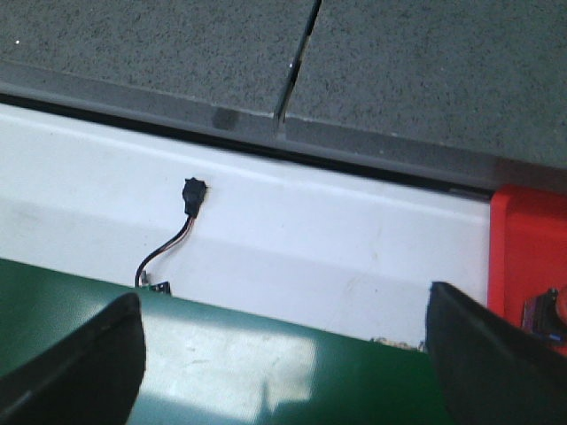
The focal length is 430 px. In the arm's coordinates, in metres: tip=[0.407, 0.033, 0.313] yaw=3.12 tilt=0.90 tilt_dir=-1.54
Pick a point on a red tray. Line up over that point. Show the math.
Red tray: at (528, 217)
Where the gripper would land: (310, 408)
Offset right in the image ~ 0.217 m
Offset up in the image ~ 0.165 m
Image right, in the arm's axes = (cos(yaw), sin(yaw)) = (cos(3.12), sin(3.12)) = (-1.000, 0.022)
Image up, in the arm's axes = (-sin(yaw), cos(yaw)) = (-0.022, -1.000)
Move = offset right * image right + offset up * image up = 0.217 * (-1.000, 0.022) + 0.165 * (-0.022, -1.000) = (-0.221, -0.160) m
New position = tip + move = (0.407, 0.033) + (-0.221, -0.160) = (0.186, -0.127) m
Distance to move = sqrt((-0.221)**2 + (-0.160)**2) = 0.273 m
Lined up to begin with (within 0.02 m)? 0.273 >= 0.02, so no
